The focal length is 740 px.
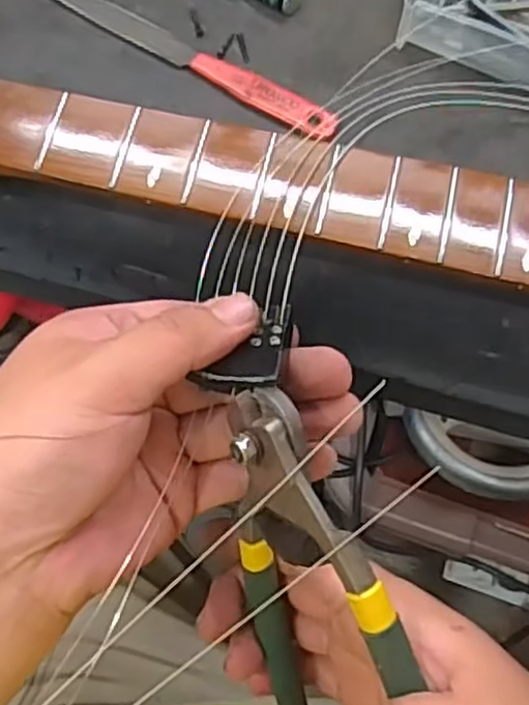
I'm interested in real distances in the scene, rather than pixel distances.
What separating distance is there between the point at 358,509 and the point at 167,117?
0.44 metres

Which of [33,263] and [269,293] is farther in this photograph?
[33,263]

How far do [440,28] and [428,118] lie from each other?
0.176ft

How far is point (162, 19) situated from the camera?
408 mm

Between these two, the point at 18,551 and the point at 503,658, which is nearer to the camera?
the point at 18,551

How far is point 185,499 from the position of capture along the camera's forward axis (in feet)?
0.94

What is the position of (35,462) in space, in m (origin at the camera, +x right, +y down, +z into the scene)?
(-0.070, 0.034, 0.225)

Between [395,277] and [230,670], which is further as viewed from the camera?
[395,277]

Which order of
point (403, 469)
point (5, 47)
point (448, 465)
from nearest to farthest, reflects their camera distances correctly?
point (5, 47)
point (448, 465)
point (403, 469)

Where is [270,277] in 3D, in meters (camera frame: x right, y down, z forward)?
(0.002, -0.030, 0.298)

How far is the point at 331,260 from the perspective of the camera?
14.44 inches

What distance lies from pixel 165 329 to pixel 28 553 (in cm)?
8.4

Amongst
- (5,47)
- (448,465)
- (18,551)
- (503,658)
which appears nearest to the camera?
(18,551)

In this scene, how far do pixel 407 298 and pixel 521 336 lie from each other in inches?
2.20

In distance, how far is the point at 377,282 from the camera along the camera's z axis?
14.32 inches

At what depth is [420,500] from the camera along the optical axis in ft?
2.26

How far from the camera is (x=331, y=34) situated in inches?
16.08

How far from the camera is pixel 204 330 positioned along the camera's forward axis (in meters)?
0.26

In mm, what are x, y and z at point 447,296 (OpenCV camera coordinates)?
(88, -27, 357)

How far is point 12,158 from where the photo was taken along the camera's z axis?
32.3cm

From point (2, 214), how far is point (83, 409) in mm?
171

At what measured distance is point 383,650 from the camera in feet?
0.83

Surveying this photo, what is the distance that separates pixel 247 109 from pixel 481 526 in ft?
1.51
